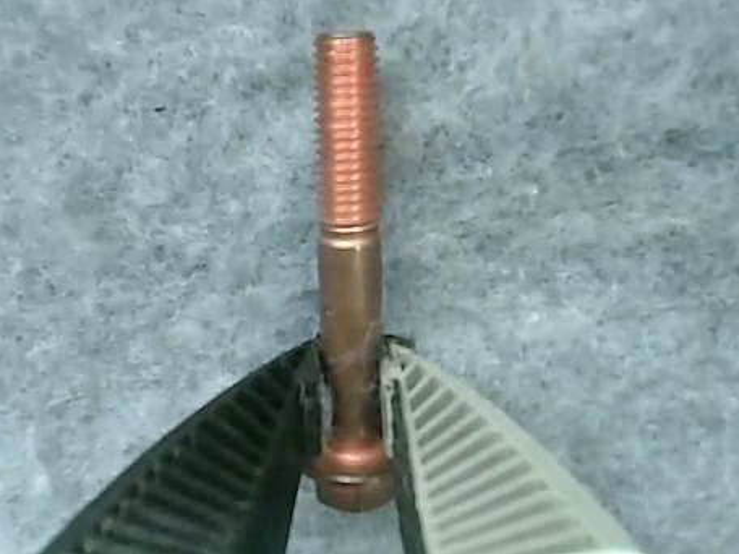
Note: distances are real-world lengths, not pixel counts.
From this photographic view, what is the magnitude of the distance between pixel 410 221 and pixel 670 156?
0.04 m

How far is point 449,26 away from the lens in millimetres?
113

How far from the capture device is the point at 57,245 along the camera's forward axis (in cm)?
13.0

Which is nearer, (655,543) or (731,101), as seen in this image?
(731,101)

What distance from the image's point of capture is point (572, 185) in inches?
4.62

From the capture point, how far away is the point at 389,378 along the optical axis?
11.7 cm

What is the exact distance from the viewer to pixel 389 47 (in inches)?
4.50

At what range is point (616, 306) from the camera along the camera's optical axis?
0.402 feet

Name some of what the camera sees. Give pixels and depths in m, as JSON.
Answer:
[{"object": "copper bolt", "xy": [350, 274], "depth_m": 0.112}]

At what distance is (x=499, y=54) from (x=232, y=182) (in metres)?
0.05

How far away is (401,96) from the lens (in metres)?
0.12

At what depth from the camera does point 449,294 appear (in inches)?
4.93

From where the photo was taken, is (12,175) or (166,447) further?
(12,175)

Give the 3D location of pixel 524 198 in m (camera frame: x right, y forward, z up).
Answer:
(0.025, 0.119, 0.013)

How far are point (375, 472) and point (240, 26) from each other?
75 mm

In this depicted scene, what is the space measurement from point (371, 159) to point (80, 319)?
65mm

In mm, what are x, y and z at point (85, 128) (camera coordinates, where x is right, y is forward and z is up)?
(-49, 123, 25)
